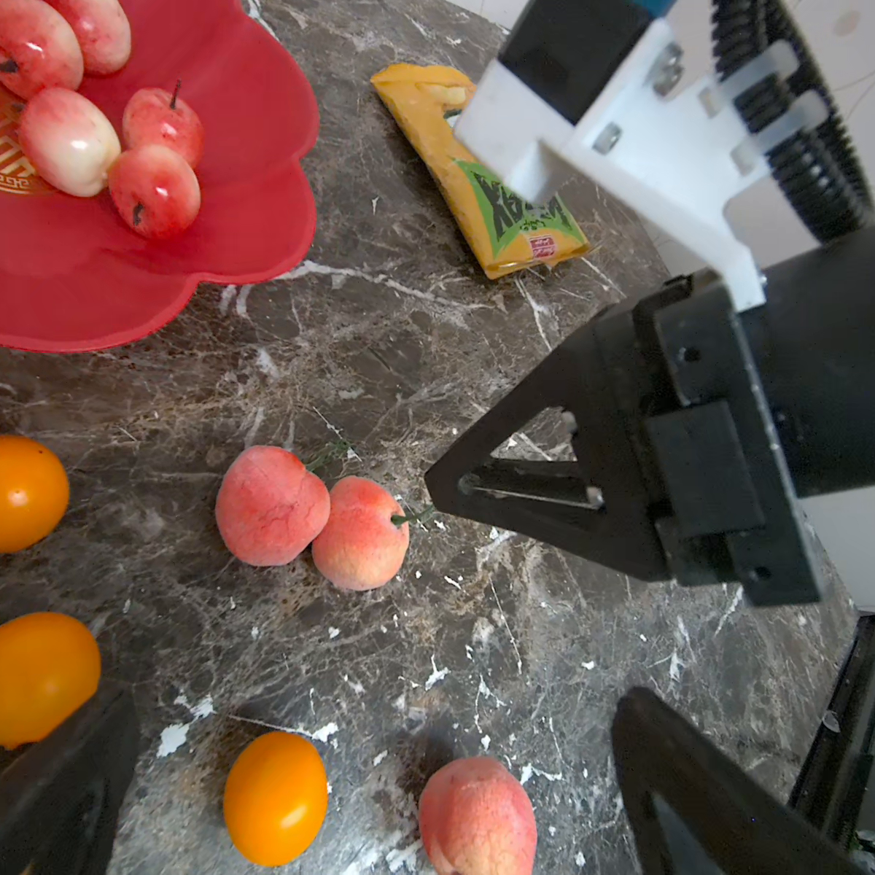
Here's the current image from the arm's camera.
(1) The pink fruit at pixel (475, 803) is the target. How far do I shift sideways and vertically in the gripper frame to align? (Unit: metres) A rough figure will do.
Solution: Right by 0.04m / down by 0.10m
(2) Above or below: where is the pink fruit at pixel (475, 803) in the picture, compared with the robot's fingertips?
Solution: Below
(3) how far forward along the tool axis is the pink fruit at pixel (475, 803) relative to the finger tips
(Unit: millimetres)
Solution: Approx. 38mm
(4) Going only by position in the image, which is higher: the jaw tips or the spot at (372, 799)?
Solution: The jaw tips
